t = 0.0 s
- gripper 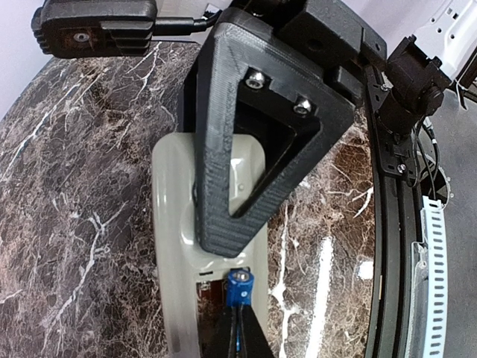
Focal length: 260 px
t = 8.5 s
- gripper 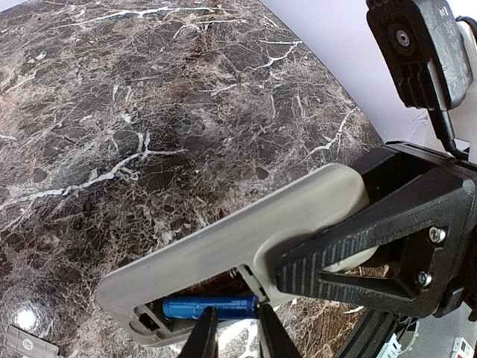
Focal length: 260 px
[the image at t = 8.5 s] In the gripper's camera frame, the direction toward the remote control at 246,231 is up.
